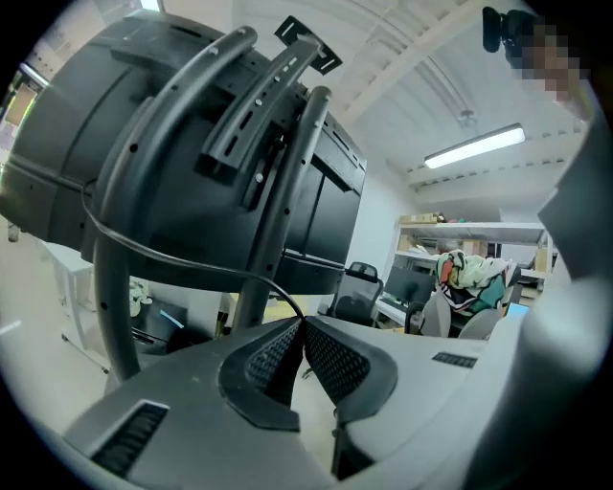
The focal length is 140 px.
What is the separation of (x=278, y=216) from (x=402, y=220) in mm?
2528

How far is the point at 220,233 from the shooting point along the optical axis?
0.249 m

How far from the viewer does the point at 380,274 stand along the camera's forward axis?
2198mm

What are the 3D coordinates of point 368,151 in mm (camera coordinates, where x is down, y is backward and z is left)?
(-1357, -1868, -953)

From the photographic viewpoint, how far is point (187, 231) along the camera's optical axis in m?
0.210

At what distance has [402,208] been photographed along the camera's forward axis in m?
2.345

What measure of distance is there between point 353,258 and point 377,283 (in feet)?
1.524

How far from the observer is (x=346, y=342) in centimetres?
6.5

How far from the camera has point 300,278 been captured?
1.360ft

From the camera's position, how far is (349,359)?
5.9 cm

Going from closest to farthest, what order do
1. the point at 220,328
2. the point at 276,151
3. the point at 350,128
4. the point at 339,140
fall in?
the point at 276,151, the point at 339,140, the point at 220,328, the point at 350,128

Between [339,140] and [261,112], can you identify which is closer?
[261,112]

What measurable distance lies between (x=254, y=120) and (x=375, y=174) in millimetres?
2274

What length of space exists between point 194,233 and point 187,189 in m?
0.077

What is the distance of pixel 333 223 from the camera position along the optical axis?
20.60 inches

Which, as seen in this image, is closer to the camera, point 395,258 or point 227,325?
point 227,325

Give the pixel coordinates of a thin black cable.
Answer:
[172, 258]

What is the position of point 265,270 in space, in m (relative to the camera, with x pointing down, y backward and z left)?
(0.044, -0.216, 0.060)
